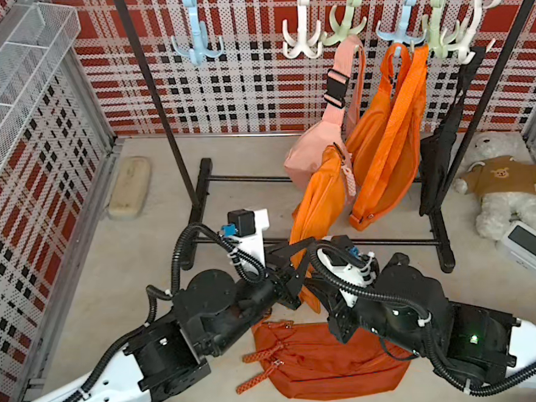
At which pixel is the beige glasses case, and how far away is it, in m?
(131, 184), 1.089 m
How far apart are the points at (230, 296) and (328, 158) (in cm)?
28.1
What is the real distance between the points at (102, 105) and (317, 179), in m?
0.782
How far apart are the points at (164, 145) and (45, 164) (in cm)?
30.8
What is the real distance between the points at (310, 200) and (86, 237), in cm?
65.3
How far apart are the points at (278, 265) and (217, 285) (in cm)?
9.9
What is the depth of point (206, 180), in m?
1.113
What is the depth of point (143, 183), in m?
1.109
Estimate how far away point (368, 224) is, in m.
0.970
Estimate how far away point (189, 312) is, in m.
0.489
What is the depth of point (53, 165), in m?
1.025
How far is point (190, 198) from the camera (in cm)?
103.4
